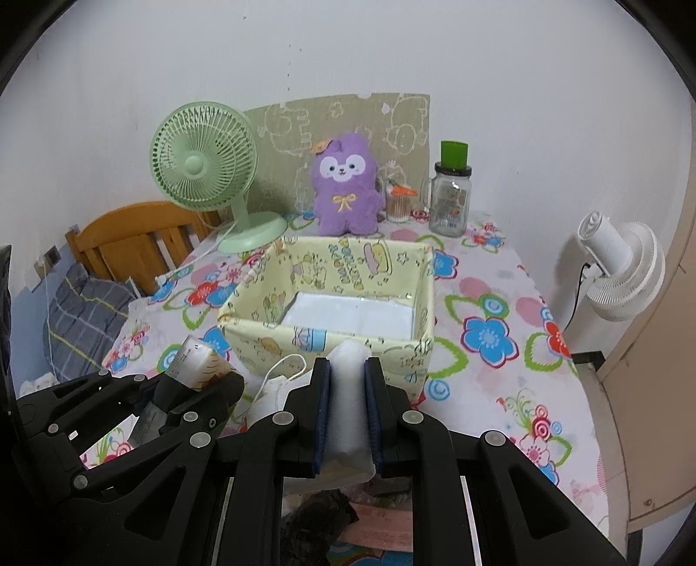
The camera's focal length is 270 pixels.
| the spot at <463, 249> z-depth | 456 millimetres |
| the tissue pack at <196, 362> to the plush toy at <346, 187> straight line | 441 millimetres |
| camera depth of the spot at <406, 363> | 203 millimetres |
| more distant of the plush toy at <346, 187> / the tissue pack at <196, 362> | the plush toy |
